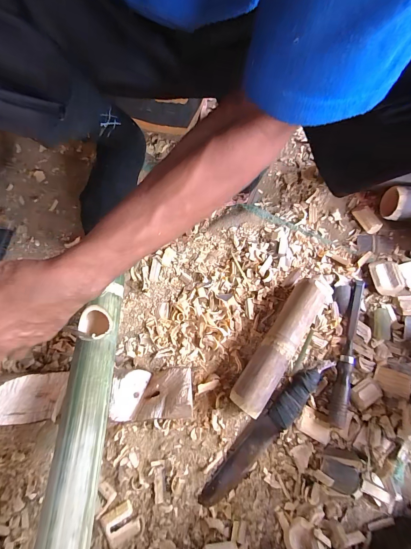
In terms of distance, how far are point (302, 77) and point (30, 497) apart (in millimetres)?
610

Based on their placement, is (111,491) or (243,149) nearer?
(243,149)

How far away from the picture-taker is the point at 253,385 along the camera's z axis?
406 mm

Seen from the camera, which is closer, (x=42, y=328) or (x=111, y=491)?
(x=42, y=328)

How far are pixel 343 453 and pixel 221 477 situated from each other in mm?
189

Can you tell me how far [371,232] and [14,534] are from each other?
0.752 metres

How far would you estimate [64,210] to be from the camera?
54.2cm

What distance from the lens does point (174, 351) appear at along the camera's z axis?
0.467 m

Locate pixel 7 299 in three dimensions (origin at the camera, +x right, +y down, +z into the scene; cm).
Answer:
(-18.0, 2.3, 25.0)

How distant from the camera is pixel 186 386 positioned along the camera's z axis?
1.338 ft

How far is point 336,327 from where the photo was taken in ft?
1.550

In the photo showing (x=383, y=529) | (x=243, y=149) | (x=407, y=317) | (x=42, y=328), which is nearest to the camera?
(x=243, y=149)

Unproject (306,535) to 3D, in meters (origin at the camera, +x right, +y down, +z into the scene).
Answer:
(0.141, 0.363, 0.382)

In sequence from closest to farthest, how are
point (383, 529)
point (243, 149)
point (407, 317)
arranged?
point (243, 149) < point (383, 529) < point (407, 317)

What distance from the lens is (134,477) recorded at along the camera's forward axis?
417 mm

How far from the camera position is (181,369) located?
1.404 ft

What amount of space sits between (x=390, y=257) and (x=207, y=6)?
19.25 inches

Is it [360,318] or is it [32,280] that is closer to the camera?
[32,280]

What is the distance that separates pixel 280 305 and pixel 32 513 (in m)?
0.494

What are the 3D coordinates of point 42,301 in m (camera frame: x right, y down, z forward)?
(-0.153, 0.025, 0.257)

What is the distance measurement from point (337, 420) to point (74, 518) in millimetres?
370

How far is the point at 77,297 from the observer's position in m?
0.268

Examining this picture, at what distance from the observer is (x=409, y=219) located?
0.515 metres
